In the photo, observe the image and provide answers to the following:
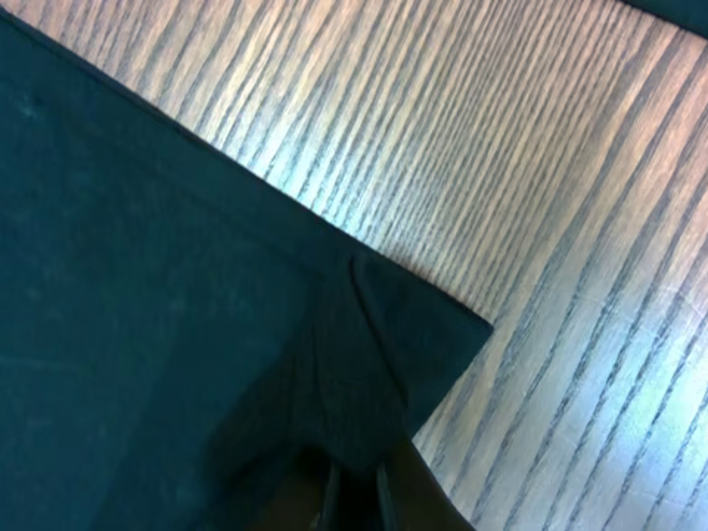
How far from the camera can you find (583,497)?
0.547 feet

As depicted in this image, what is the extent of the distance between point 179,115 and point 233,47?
0.032 metres

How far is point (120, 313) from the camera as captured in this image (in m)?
0.182

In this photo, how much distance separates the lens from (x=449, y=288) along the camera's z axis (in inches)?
6.64

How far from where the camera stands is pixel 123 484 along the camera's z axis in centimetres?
18.6

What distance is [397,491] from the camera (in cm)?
6.2

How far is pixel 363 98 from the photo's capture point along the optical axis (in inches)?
6.63

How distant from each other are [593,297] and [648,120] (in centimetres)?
6.2

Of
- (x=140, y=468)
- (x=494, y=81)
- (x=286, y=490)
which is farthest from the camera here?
(x=140, y=468)

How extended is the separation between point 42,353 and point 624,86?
9.20 inches

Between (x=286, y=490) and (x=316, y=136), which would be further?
(x=316, y=136)

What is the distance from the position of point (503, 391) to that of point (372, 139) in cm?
10.0

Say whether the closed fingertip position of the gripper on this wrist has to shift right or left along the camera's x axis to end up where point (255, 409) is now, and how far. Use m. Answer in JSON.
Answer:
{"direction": "left", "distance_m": 0.037}

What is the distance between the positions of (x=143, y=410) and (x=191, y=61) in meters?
0.133

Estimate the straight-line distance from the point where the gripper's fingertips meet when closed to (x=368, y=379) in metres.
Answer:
0.079

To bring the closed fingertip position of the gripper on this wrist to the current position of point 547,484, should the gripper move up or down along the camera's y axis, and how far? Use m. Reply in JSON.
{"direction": "down", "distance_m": 0.043}

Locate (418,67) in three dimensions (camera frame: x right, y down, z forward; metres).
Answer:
(0.022, -0.069, 0.166)

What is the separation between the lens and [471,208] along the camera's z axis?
166mm

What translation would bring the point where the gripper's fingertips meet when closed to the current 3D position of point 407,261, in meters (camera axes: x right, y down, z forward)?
(0.019, -0.036, 0.075)

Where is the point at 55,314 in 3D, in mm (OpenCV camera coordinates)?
(-116, 19, 185)

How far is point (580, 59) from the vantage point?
0.159 metres

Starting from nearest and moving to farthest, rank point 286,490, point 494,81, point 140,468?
point 286,490 → point 494,81 → point 140,468

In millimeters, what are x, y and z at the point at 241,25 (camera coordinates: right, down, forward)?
(-41, -87, 172)

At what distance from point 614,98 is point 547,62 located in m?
0.025

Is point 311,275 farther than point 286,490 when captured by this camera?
Yes

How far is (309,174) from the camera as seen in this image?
0.172 meters

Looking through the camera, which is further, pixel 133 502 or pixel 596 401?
pixel 133 502
